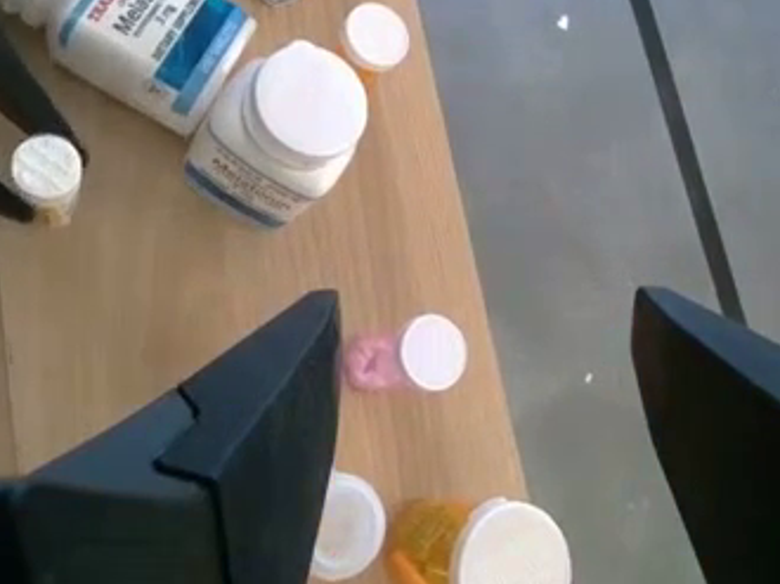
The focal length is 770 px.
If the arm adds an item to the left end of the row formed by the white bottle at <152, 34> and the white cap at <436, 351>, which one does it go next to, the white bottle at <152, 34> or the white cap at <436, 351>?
the white bottle

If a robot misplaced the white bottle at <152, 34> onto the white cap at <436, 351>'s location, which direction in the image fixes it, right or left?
left

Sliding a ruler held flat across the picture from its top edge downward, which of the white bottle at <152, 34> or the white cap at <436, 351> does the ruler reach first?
the white bottle

